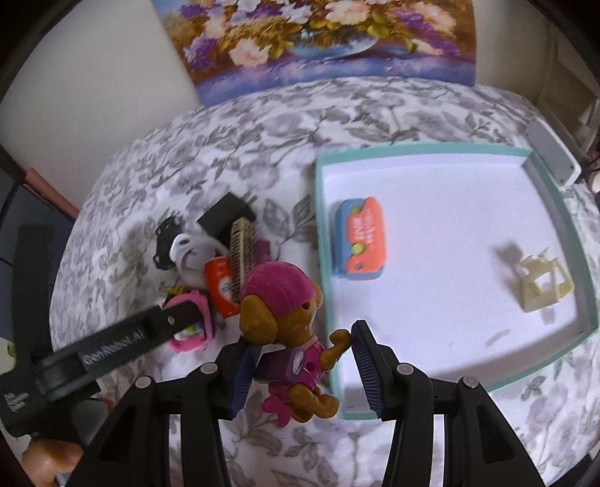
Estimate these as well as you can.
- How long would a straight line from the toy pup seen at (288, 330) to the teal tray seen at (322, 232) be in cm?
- 10.4 cm
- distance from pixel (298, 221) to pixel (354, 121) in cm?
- 17.3 cm
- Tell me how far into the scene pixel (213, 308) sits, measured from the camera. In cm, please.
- 21.1 cm
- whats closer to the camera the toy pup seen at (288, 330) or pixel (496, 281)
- the toy pup seen at (288, 330)
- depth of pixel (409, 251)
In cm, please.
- 18.3 cm
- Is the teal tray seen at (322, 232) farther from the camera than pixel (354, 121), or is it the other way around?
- pixel (354, 121)
